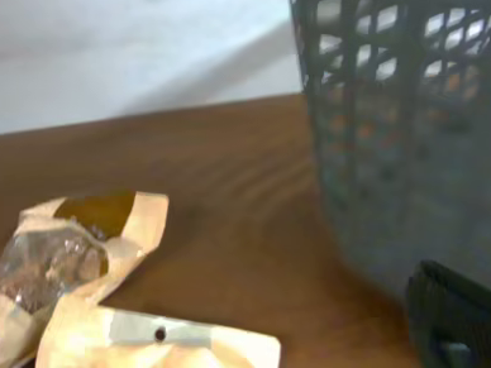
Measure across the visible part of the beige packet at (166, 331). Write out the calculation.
True size ~ 12.5 cm
Opposite edges: (46, 331), (243, 331)
Size in the image = 243 - 46 = 197 px
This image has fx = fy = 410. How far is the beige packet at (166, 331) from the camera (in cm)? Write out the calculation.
Distance = focal length * true size / size in the image = 410 * 12.5 / 197 = 26.0 cm
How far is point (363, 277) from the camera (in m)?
0.314
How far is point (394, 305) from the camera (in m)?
0.087
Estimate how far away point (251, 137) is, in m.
0.532
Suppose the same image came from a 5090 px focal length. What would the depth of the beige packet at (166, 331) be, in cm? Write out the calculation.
Distance = focal length * true size / size in the image = 5090 * 12.5 / 197 = 323.0 cm
